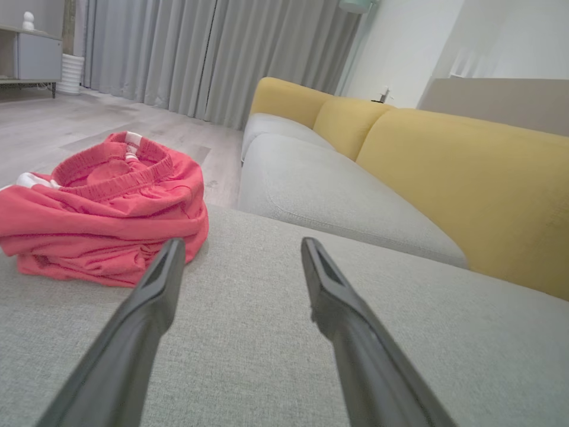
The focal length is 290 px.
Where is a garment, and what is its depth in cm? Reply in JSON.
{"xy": [100, 210], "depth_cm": 24.3}
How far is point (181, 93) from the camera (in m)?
3.527
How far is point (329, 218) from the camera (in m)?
0.678
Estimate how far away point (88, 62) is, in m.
3.367
